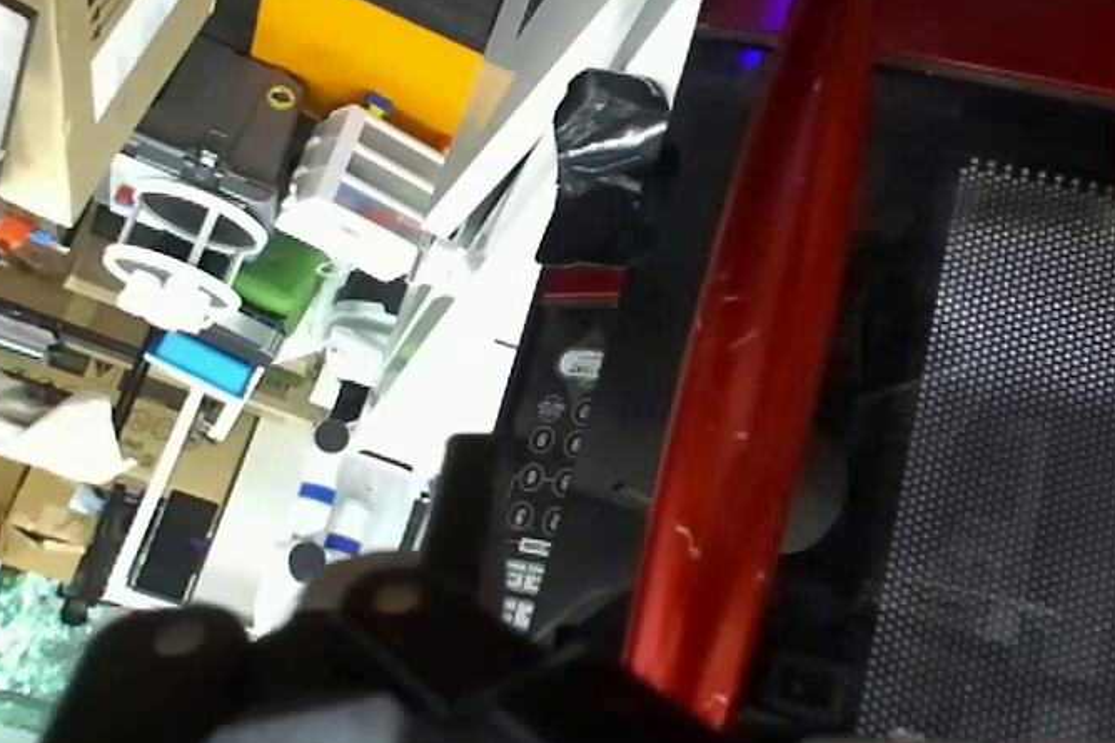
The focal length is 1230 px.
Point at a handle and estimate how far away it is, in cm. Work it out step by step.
Location: (751, 391)
Opposite edges: (693, 321), (826, 352)
Size in pixels = √((826 - 693)² + (352 - 321)²) = 137 px
Actual size ≈ 2.7 cm
Distance from the camera = focal length · actual size / size in pixels = 1230 · 2.7 / 137 = 24.2 cm
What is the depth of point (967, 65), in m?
0.300
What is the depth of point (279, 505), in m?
3.796
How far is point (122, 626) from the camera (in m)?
0.109
